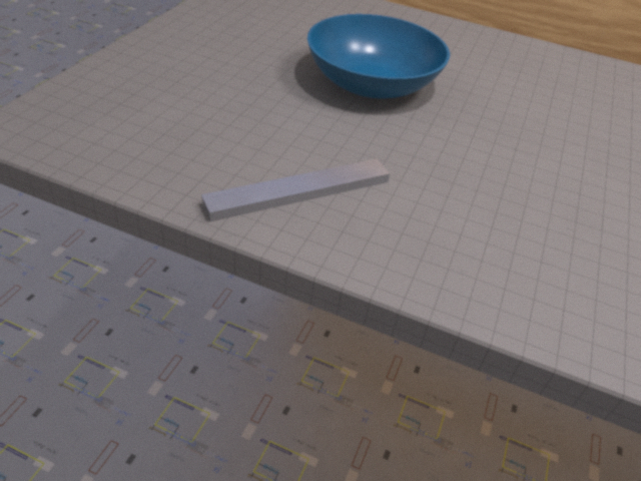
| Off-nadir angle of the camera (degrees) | 47 degrees |
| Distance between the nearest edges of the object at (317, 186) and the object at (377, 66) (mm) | 87 mm |
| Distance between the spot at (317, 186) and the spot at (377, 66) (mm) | 236 mm |
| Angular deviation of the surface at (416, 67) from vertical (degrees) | 50 degrees |
